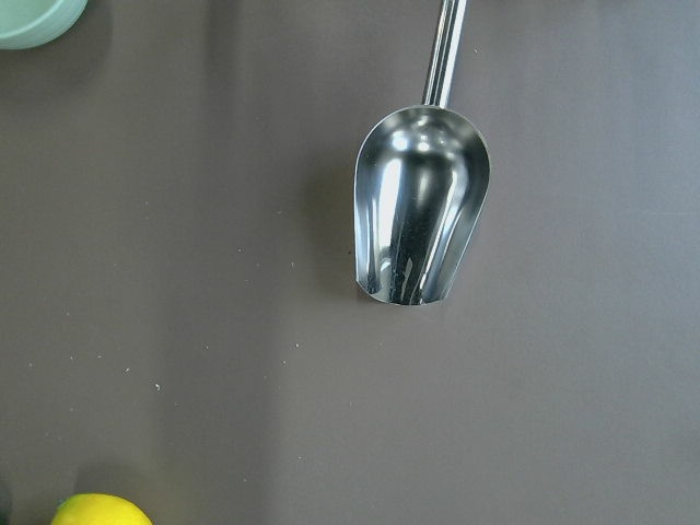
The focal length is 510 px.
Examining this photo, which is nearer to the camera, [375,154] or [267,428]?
[375,154]

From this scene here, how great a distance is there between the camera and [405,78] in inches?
15.88

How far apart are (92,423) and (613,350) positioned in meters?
0.409

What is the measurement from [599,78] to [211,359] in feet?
1.242

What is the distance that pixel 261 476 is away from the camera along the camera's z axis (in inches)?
15.39

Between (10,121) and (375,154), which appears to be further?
(10,121)

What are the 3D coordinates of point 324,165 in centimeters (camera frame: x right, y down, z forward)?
(-2.1, -7.6, 40.1)

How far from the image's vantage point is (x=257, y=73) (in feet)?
1.327

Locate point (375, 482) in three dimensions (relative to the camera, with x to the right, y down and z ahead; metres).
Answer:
(0.019, 0.171, 0.390)

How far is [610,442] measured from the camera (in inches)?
15.34

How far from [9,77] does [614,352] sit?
0.528 meters

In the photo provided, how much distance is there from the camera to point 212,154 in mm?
402

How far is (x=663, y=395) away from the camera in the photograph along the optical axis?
15.38 inches

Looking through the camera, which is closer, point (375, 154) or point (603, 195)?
point (375, 154)

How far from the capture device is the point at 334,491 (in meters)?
0.390

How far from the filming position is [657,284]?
0.394 meters

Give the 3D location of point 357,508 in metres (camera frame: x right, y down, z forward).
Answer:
(0.004, 0.190, 0.389)

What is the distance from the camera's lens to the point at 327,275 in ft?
1.304

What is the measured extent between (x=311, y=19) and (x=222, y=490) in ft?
1.241

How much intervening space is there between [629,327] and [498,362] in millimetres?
106
